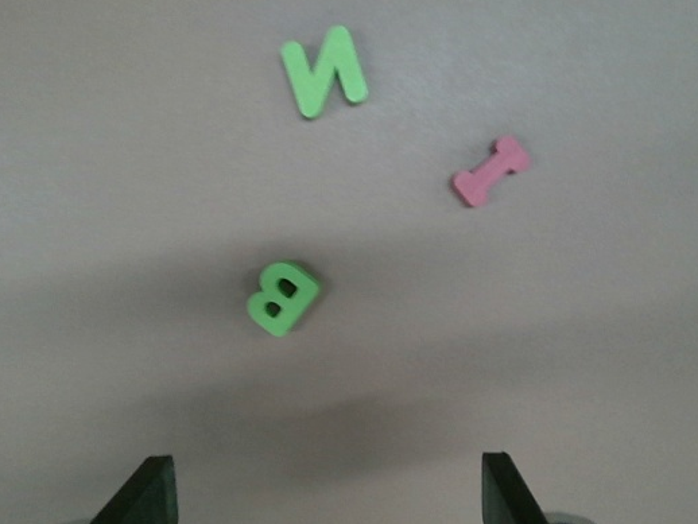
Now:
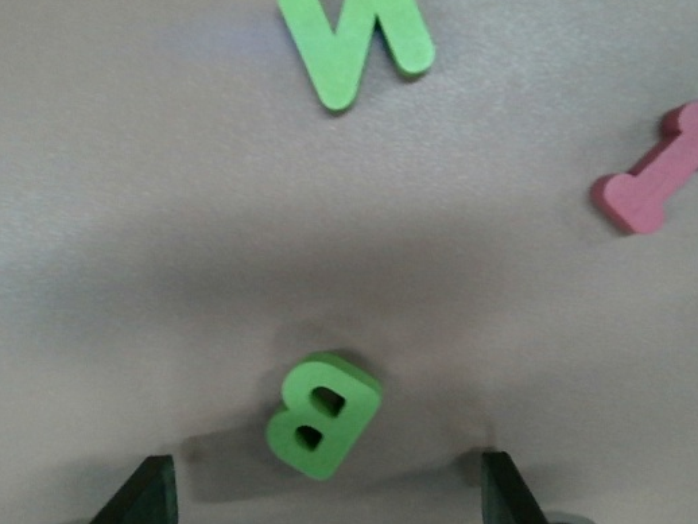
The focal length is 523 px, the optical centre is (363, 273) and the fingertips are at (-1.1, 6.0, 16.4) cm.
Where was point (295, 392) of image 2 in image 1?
[267, 280]
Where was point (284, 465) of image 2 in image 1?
[256, 326]
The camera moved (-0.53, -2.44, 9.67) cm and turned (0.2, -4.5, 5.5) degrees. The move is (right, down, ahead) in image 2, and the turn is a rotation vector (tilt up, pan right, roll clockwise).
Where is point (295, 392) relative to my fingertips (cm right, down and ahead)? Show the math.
In image 1: (267, 280)
Lens distortion: small
With the camera's turn undone = (267, 280) rotated by (-0.2, 4.5, -5.5) degrees = (310, 289)
Shift in y = 289 - 392 = -103 px
Pixels from centre = 289 - 273 = 16 px
Depth = (focal length * move down - pixels from centre * move ahead) / shift = (523 * (-2.44) - 16 * 9.67) / (-103) = (-1276.12 - 154.72) / (-103) = -1430.84 / (-103) = 13.9 cm
Right of the camera = (x - centre x) * depth / focal length = (295 - 363) * 13.9 / 523 = -1.8 cm
Down from the camera = (y - centre y) * depth / focal length = (392 - 273) * 13.9 / 523 = 3.2 cm
Offset = (right, down, depth) - fingertips = (-1.8, 3.2, 13.9) - (-1.1, 6.0, 16.4) = (-0.7, -2.8, -2.5) cm
Between the fingers? no
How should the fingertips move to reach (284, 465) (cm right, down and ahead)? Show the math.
In image 1: (256, 326)
Lens distortion: small
With the camera's turn undone = (256, 326) rotated by (-0.2, 4.5, -5.5) degrees = (304, 335)
Shift in y = 335 - 465 = -130 px
Pixels from centre = 335 - 273 = 62 px
Depth = (focal length * move down - pixels from centre * move ahead) / shift = (523 * (-2.44) - 62 * 9.67) / (-130) = (-1276.12 - 599.54) / (-130) = -1875.66 / (-130) = 14.4 cm
Right of the camera = (x - centre x) * depth / focal length = (284 - 363) * 14.4 / 523 = -2.2 cm
Down from the camera = (y - centre y) * depth / focal length = (465 - 273) * 14.4 / 523 = 5.3 cm
Offset = (right, down, depth) - fingertips = (-2.2, 5.3, 14.4) - (-1.1, 6.0, 16.4) = (-1.1, -0.7, -2.0) cm
Between the fingers? yes
